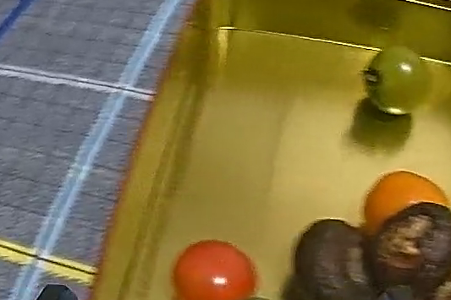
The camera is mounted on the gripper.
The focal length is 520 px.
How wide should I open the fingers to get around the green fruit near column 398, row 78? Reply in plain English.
To fit around the green fruit near column 398, row 78, the fingers should spread 3.5 centimetres.
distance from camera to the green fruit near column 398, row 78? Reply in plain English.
The camera sees the green fruit near column 398, row 78 at a depth of 25.2 centimetres.
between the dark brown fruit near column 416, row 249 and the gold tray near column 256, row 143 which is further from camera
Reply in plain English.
Between the dark brown fruit near column 416, row 249 and the gold tray near column 256, row 143, the object deeper in the scene is the gold tray.
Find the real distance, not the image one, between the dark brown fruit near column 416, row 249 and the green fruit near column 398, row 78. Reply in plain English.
The estimated distance from the green fruit near column 398, row 78 to the dark brown fruit near column 416, row 249 is 11.1 centimetres.
